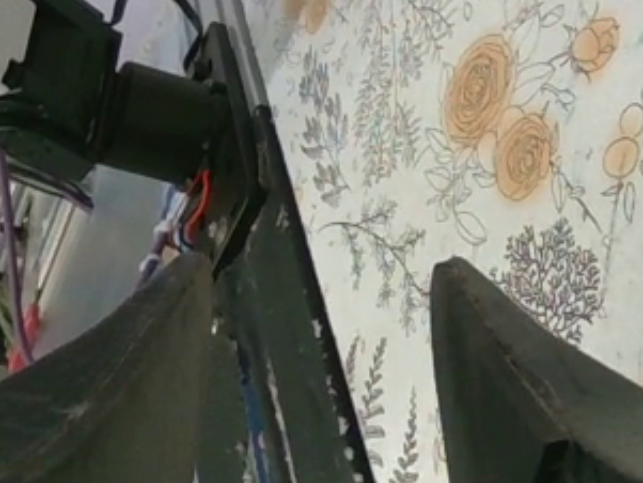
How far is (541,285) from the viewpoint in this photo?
257 mm

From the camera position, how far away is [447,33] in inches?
13.18

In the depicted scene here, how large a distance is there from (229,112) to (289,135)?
0.248 feet

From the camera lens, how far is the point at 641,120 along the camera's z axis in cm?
23.4

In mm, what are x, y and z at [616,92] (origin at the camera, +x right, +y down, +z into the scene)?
(79, -40, 245)

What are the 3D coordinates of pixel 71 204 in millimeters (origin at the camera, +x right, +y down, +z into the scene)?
(-263, -41, 977)

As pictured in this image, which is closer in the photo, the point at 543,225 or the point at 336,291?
the point at 543,225

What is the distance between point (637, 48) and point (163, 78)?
0.330m

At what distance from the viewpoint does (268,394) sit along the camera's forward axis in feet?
1.327

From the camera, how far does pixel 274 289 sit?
425mm

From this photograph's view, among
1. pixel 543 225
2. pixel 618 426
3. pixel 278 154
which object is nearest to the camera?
pixel 618 426

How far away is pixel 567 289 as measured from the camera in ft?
0.810

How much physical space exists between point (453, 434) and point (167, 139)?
0.414 metres

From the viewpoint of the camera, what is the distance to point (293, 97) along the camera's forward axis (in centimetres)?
46.3

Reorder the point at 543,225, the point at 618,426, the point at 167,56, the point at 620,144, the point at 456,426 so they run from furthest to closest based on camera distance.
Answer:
the point at 167,56
the point at 543,225
the point at 620,144
the point at 456,426
the point at 618,426

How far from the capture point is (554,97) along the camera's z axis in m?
0.270

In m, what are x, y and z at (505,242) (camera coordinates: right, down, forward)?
(0.055, 0.000, 0.277)

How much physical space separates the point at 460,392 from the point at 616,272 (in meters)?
0.130

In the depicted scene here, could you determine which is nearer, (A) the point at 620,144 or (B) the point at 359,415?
(A) the point at 620,144

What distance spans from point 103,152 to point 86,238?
37.9 cm

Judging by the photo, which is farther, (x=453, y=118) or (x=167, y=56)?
(x=167, y=56)

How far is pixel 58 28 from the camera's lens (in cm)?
47.0

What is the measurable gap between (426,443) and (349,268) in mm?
92
